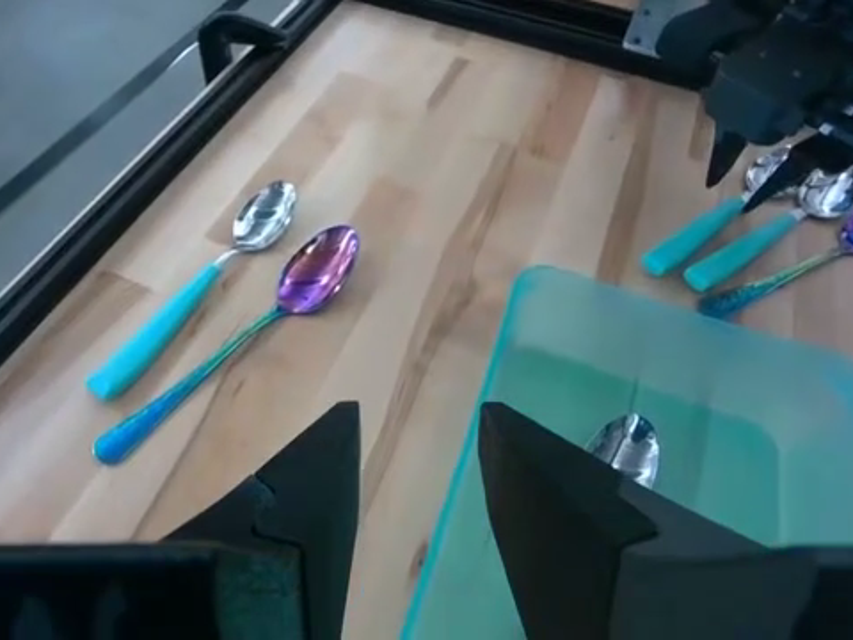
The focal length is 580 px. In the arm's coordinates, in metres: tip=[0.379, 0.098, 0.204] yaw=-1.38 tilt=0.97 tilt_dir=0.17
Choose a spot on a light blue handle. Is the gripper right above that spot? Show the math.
Light blue handle: at (125, 367)
Spot straight below the gripper: (380, 616)
Error right in the image ≈ -0.150 m
Error up in the image ≈ 0.131 m
Image right, in the arm's axes = (cos(yaw), sin(yaw)) = (cos(-1.38), sin(-1.38)) = (0.190, -0.982)
Image up, in the arm's axes = (-sin(yaw), cos(yaw)) = (0.982, 0.190)
Move = error right × image right + error up × image up = -0.150 × (0.190, -0.982) + 0.131 × (0.982, 0.190) = (0.100, 0.172) m
New position = tip + move = (0.379, 0.098) + (0.100, 0.172) = (0.479, 0.270) m
Distance to move = √(0.100² + 0.172²) = 0.199 m
Lined up (within 0.02 m)? 0.199 ≥ 0.02, so no
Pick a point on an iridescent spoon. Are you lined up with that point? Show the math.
Iridescent spoon: at (318, 267)
Spot straight below the gripper: (380, 616)
Error right in the image ≈ -0.038 m
Error up in the image ≈ 0.199 m
Image right, in the arm's axes = (cos(yaw), sin(yaw)) = (cos(-1.38), sin(-1.38)) = (0.190, -0.982)
Image up, in the arm's axes = (-sin(yaw), cos(yaw)) = (0.982, 0.190)
Move = error right × image right + error up × image up = -0.038 × (0.190, -0.982) + 0.199 × (0.982, 0.190) = (0.188, 0.075) m
New position = tip + move = (0.379, 0.098) + (0.188, 0.075) = (0.567, 0.173) m
Distance to move = √(0.188² + 0.075²) = 0.202 m
Lined up (within 0.02 m)? 0.202 ≥ 0.02, so no
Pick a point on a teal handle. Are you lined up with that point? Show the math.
Teal handle: at (681, 246)
Spot straight below the gripper: (380, 616)
Error right in the image ≈ 0.219 m
Error up in the image ≈ 0.236 m
Image right, in the arm's axes = (cos(yaw), sin(yaw)) = (cos(-1.38), sin(-1.38)) = (0.190, -0.982)
Image up, in the arm's axes = (-sin(yaw), cos(yaw)) = (0.982, 0.190)
Move = error right × image right + error up × image up = 0.219 × (0.190, -0.982) + 0.236 × (0.982, 0.190) = (0.273, -0.170) m
New position = tip + move = (0.379, 0.098) + (0.273, -0.170) = (0.652, -0.072) m
Distance to move = √(0.273² + (-0.170)²) = 0.322 m
Lined up (within 0.02 m)? 0.322 ≥ 0.02, so no
